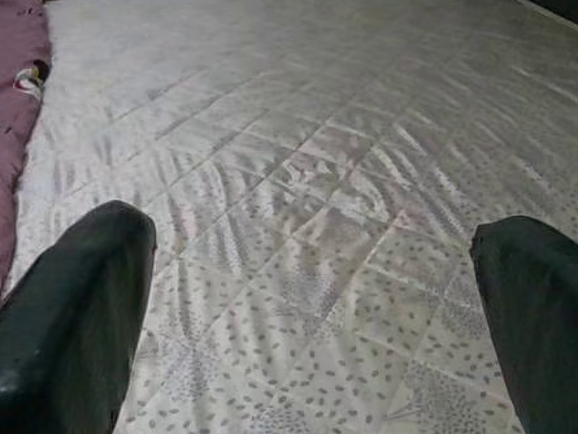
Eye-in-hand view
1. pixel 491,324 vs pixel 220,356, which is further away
pixel 220,356
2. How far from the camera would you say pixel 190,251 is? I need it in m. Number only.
0.63
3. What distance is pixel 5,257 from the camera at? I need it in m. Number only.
0.58
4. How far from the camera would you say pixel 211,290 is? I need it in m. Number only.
0.58
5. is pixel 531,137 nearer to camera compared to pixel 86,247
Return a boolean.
False
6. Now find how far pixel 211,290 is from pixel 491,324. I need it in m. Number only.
0.50
